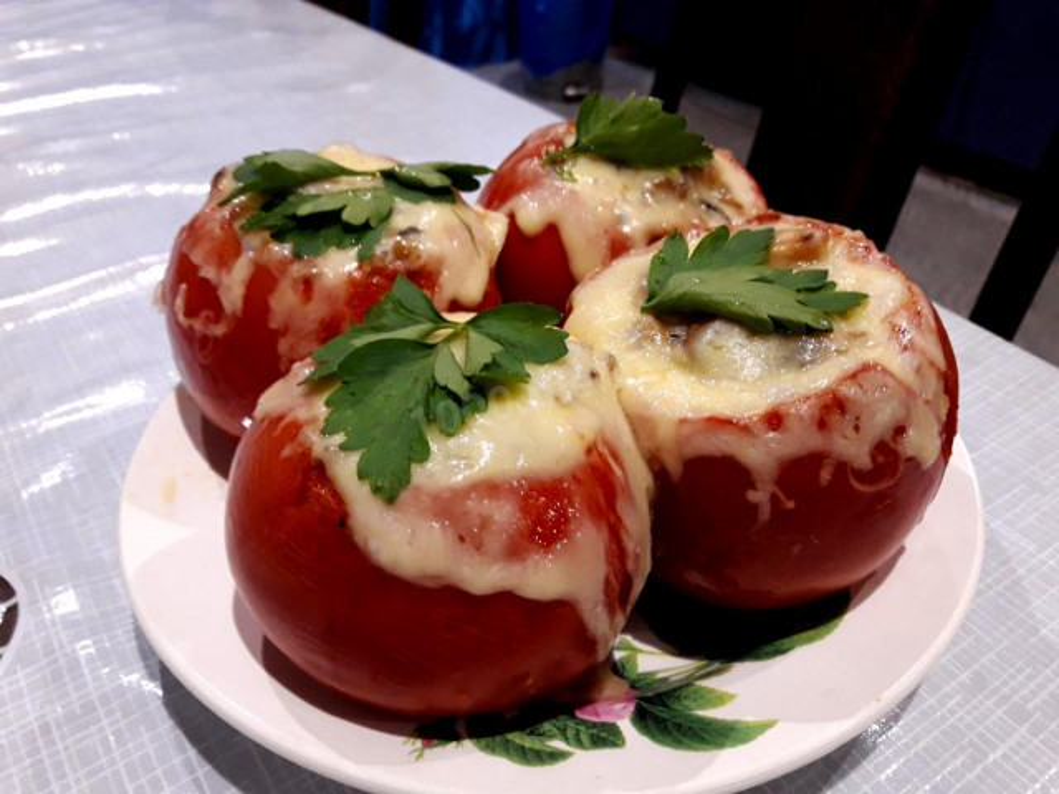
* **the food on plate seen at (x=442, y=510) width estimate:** 0.074 metres
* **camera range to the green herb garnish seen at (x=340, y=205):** 0.323 metres
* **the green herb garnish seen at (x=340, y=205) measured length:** 0.056 metres
